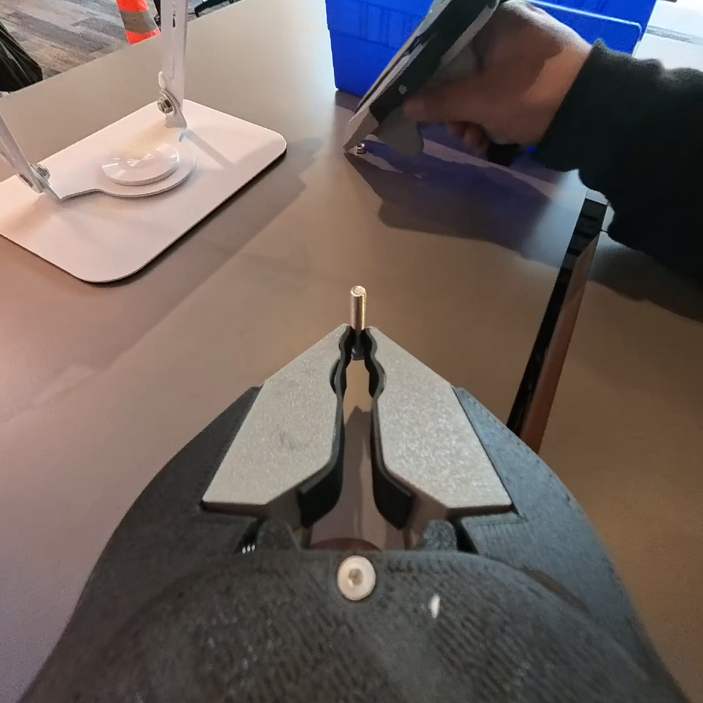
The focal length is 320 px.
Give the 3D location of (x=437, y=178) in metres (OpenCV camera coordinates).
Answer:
(0.082, -0.165, 0.300)

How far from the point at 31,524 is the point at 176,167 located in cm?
27.5

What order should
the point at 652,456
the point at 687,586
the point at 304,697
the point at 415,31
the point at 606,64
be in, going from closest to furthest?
the point at 304,697 → the point at 687,586 → the point at 652,456 → the point at 606,64 → the point at 415,31

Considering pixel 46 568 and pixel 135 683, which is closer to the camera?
pixel 135 683

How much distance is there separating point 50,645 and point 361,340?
7.13 inches

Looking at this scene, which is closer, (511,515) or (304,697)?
(304,697)

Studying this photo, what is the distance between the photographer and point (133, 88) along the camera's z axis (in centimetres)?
36.8

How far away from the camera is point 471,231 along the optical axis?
264mm

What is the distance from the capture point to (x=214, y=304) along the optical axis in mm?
222

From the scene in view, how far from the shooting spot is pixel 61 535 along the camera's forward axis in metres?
0.153

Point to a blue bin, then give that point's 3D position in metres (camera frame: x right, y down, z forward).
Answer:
(390, 42), at (0.039, -0.301, 0.312)

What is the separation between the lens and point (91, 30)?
7.773ft

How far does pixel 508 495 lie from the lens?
0.064m

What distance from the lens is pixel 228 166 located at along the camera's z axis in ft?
0.969

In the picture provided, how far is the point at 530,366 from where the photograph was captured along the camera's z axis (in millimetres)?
207

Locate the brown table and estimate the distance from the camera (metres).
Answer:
[227, 347], 0.206 metres

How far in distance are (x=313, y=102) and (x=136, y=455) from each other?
0.396 metres

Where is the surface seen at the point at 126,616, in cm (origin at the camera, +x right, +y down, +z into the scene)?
(-3.5, 4.1, 4.9)

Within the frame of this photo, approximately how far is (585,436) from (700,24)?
4.500 m
